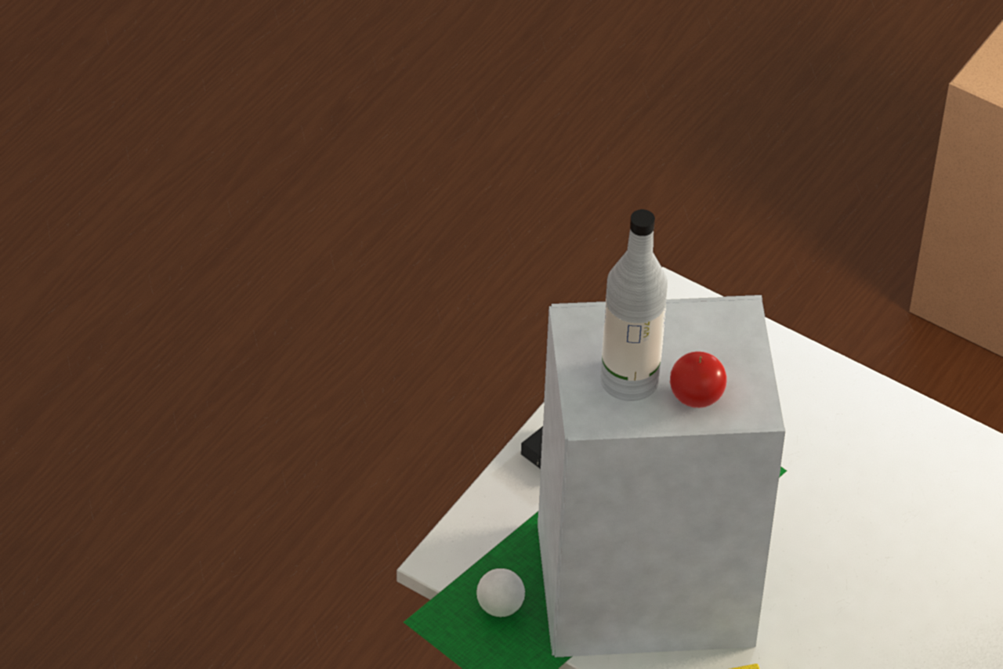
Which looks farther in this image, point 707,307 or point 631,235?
point 707,307

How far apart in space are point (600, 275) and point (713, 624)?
1.767m

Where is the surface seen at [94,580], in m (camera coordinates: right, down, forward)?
(-0.705, 0.427, 5.671)

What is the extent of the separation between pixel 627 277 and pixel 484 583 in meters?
0.643

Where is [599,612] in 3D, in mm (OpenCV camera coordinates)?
(133, 378, 4451)

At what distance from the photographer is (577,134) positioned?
6433 millimetres

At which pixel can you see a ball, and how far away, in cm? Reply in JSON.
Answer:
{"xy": [501, 592], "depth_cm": 451.7}

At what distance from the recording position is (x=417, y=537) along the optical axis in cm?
575.1

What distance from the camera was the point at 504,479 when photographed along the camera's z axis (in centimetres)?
473.0

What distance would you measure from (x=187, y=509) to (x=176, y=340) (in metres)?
0.402

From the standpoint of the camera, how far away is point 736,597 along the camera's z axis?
445.0 centimetres

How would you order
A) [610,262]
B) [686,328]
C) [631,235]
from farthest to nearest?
[610,262]
[686,328]
[631,235]

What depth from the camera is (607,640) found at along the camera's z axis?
4501mm

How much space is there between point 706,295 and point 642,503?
76.3cm

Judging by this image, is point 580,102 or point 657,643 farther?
point 580,102

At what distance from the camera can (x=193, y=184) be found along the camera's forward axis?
631.5cm

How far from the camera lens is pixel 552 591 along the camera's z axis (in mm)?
4465

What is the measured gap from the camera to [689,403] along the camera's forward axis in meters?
4.187
